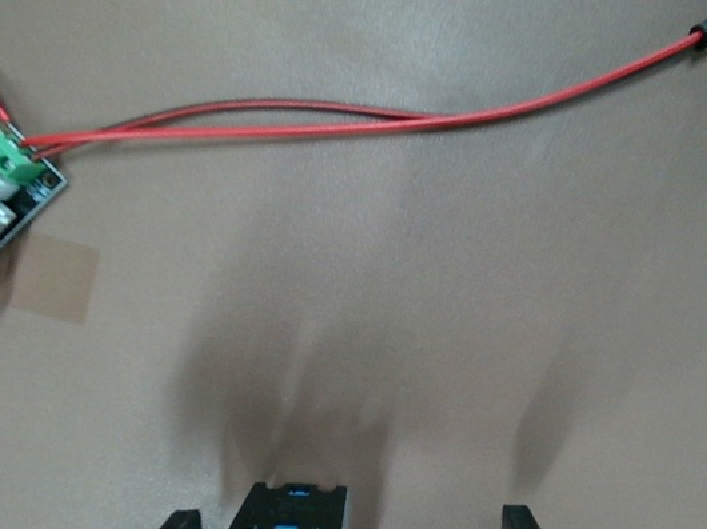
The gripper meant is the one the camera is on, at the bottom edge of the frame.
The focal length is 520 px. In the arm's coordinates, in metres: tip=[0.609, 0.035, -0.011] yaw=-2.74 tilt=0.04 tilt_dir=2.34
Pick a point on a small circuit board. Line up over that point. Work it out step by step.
Small circuit board: at (4, 187)
Where the gripper would land: (354, 520)
Gap right in the image ≈ -0.092 m
Gap up in the image ≈ 0.103 m
Image right, in the arm's axes = (cos(yaw), sin(yaw)) = (cos(-2.74), sin(-2.74)) = (-0.920, -0.391)
Image up, in the arm's axes = (-sin(yaw), cos(yaw)) = (0.391, -0.920)
Move = gap right × image right + gap up × image up = -0.092 × (-0.920, -0.391) + 0.103 × (0.391, -0.920) = (0.125, -0.059) m
Target = tip + move = (0.609, 0.035) + (0.125, -0.059) = (0.734, -0.024) m
Length of the move = √(0.125² + (-0.059)²) = 0.138 m
Already lined up (within 0.02 m)? 0.138 ≥ 0.02, so no
